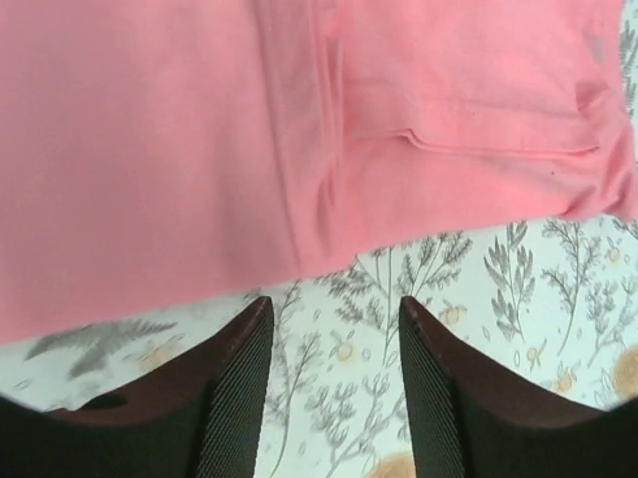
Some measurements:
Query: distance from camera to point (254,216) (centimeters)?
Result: around 24.2 cm
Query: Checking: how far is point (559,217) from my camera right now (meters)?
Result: around 0.307 m
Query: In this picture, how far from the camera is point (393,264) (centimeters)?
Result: around 27.4 cm
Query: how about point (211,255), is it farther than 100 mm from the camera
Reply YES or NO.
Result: YES
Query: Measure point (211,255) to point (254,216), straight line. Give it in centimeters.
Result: around 2.7 cm
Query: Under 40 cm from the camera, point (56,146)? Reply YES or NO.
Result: YES
